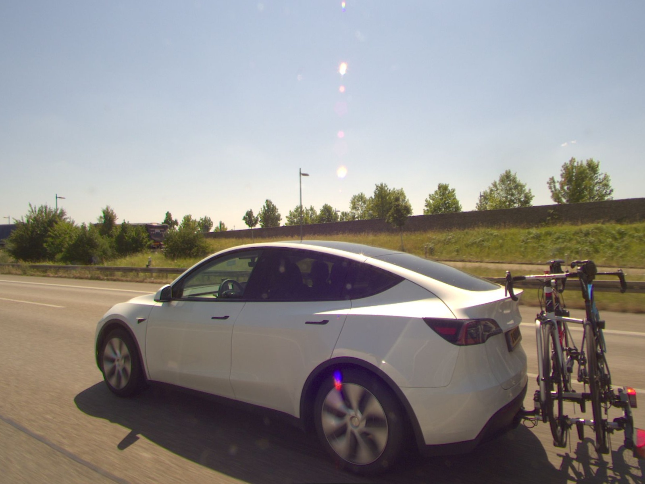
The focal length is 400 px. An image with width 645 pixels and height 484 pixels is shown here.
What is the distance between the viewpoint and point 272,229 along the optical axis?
59.8m

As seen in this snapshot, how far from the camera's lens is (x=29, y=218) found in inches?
1545

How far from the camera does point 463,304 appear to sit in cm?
254

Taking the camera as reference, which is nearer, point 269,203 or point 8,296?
point 8,296

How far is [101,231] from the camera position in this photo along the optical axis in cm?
3731

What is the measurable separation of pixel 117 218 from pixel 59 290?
922 inches

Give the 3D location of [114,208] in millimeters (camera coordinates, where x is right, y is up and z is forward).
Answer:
(-19799, 3049, 38539)

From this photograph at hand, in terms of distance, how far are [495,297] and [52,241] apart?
45028mm

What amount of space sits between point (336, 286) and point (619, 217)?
114 ft

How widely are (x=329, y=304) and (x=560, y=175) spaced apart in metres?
37.8

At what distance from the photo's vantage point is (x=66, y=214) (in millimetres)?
42490

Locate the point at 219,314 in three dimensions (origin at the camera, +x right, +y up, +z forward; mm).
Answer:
(-905, -616, 3525)

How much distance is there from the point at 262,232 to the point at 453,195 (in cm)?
3232

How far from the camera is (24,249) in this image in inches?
1585

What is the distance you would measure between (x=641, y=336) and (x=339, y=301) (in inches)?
290

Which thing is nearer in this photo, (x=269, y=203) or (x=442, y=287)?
(x=442, y=287)

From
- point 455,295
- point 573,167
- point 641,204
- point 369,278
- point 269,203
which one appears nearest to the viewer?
point 455,295

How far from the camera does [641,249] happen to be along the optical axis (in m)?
25.5

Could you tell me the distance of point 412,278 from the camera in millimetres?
2857

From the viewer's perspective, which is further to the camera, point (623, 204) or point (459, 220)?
point (459, 220)

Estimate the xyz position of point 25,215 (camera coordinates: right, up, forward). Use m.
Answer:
(-28.83, 2.43, 39.58)

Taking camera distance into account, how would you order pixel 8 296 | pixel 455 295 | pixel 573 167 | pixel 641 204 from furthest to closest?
1. pixel 573 167
2. pixel 641 204
3. pixel 8 296
4. pixel 455 295

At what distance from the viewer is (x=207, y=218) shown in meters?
77.6
